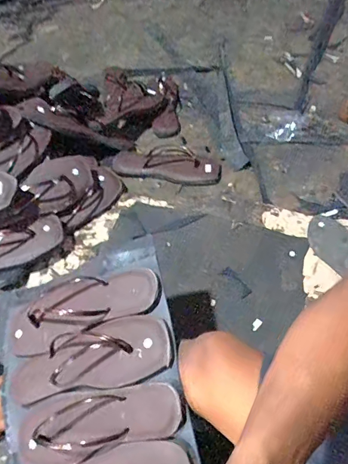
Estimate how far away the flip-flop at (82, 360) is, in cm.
54.5
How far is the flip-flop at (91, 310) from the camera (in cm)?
58.0
